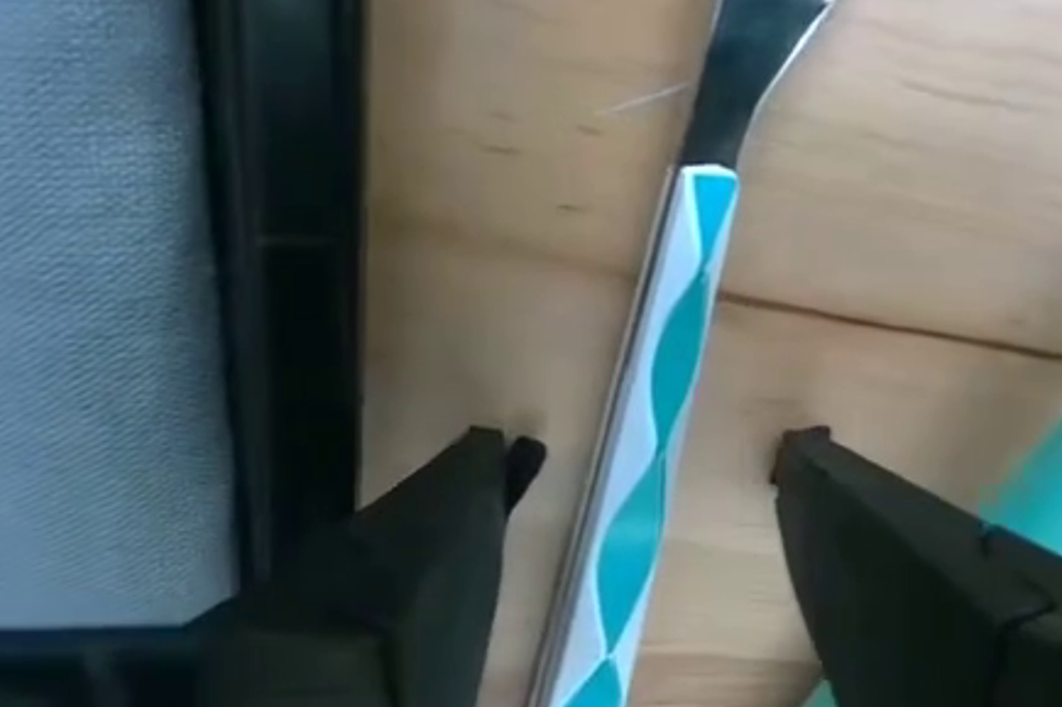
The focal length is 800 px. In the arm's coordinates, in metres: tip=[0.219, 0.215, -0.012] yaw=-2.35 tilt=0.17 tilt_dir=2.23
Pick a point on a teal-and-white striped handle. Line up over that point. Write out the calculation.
Teal-and-white striped handle: pixel (666, 363)
Where the gripper would land: (659, 472)
Gap right in the image ≈ 0.000 m
Gap up in the image ≈ 0.020 m
Image right, in the arm's axes = (cos(yaw), sin(yaw)) = (cos(-2.35), sin(-2.35)) = (-0.703, -0.711)
Image up, in the arm's axes = (-sin(yaw), cos(yaw)) = (0.711, -0.703)
Move = gap right × image right + gap up × image up = 0.000 × (-0.703, -0.711) + 0.020 × (0.711, -0.703) = (0.014, -0.014) m
New position = tip + move = (0.219, 0.215) + (0.014, -0.014) = (0.233, 0.201) m
Length of the move = √(0.014² + (-0.014)²) = 0.01980 m
Lined up already (within 0.02 m)? 0.01980 < 0.02, so yes
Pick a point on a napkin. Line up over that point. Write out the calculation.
Napkin: pixel (1, 240)
Where the gripper would land: (659, 472)
Gap right in the image ≈ -0.069 m
Gap up in the image ≈ 0.039 m
Image right, in the arm's axes = (cos(yaw), sin(yaw)) = (cos(-2.35), sin(-2.35)) = (-0.703, -0.711)
Image up, in the arm's axes = (-sin(yaw), cos(yaw)) = (0.711, -0.703)
Move = gap right × image right + gap up × image up = -0.069 × (-0.703, -0.711) + 0.039 × (0.711, -0.703) = (0.076, 0.022) m
New position = tip + move = (0.219, 0.215) + (0.076, 0.022) = (0.295, 0.237) m
Length of the move = √(0.076² + 0.022²) = 0.079 m
Lined up already (within 0.02 m)? 0.079 ≥ 0.02, so no
